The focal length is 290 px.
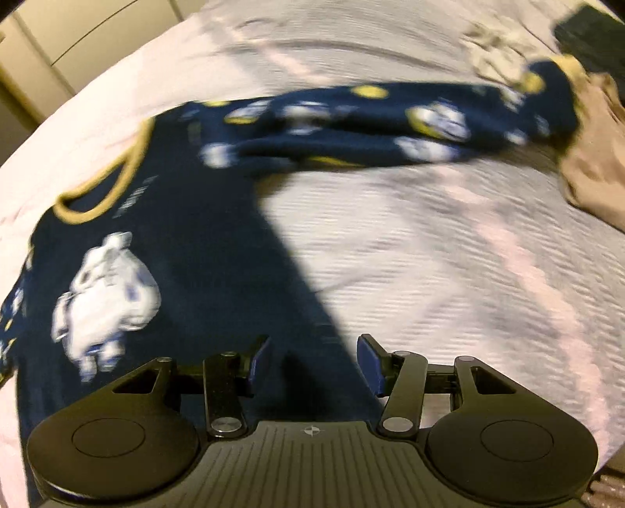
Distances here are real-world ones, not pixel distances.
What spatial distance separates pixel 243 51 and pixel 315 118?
34.4 cm

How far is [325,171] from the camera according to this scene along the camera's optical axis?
24.4 centimetres

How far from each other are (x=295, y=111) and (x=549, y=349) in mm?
294

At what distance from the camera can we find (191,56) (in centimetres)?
47.3

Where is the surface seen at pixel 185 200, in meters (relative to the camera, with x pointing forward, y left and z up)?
(0.245, 0.116, 0.067)

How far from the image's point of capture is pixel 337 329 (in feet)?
0.598

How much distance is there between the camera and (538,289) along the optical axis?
0.526ft

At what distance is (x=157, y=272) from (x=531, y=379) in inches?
11.84

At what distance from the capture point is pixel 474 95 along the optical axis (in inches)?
8.47

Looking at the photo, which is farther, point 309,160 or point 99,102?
point 99,102

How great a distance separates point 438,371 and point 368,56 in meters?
0.429

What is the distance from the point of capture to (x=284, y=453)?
4.8 centimetres

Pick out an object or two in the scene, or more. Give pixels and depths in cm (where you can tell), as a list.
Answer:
- pale crumpled cloth [492,51]
- navy sweater [203,242]: 22.3 cm
- beige garment [593,167]
- yellow collar [109,183]: 31.3 cm

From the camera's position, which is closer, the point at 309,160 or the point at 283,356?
the point at 283,356

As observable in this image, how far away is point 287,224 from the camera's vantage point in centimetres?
22.9

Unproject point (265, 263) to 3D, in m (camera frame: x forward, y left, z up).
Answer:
(0.206, 0.032, 0.006)

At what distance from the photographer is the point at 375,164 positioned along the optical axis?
234 mm

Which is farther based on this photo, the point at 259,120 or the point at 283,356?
the point at 259,120
